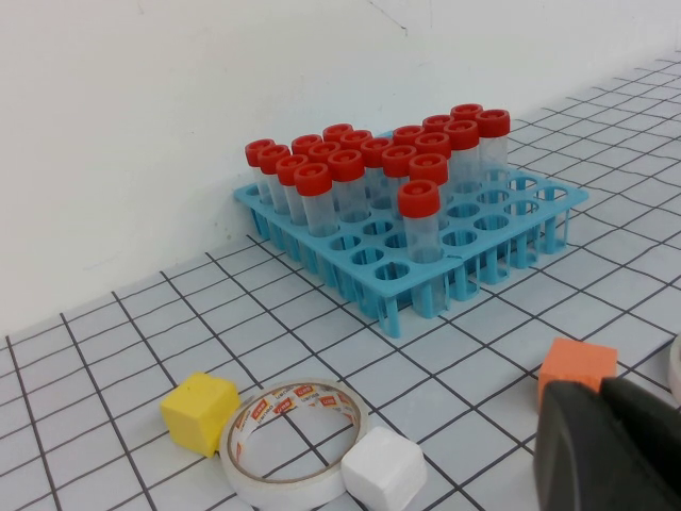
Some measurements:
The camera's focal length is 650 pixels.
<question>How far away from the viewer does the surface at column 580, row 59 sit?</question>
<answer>90.4 centimetres</answer>
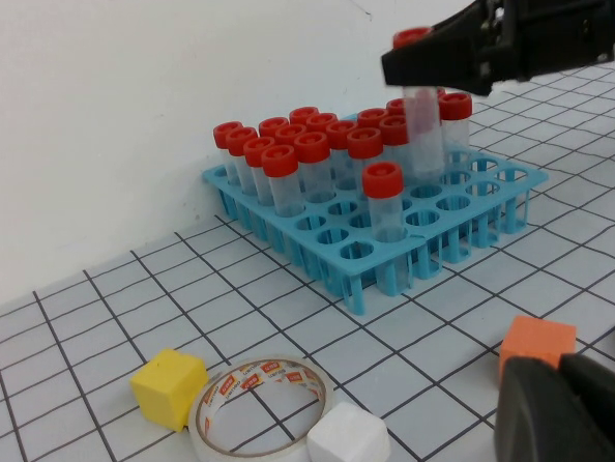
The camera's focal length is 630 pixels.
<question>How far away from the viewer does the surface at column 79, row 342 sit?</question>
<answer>51.3 centimetres</answer>
